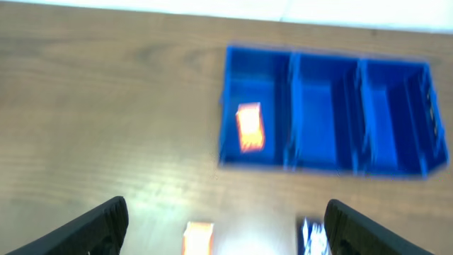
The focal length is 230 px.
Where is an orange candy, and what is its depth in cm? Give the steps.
Position in the image: (248, 127)
Endpoints: (238, 128), (262, 126)
Apparent size = √((262 - 238)² + (128 - 126)²) = 24 px
Physical size ≈ 3.7 cm
Distance from the camera = focal length × physical size / apparent size = 230 × 3.7 / 24 = 35.5 cm
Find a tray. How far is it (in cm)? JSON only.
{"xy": [325, 164], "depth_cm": 35.2}
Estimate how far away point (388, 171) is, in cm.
33.9
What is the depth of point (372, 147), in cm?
28.9
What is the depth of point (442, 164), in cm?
29.2
